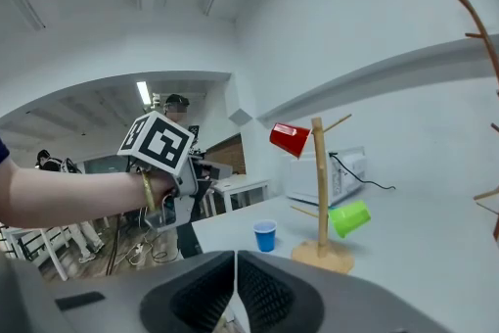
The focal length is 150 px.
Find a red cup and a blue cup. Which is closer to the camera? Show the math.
Red cup: pixel (290, 138), depth ≈ 28.3 cm
Blue cup: pixel (261, 226), depth ≈ 43.4 cm
Compare the depths: 28.3 < 43.4
Closer: red cup
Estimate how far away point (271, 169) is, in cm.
183.9
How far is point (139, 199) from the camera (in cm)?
19.2
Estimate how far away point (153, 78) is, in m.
1.445
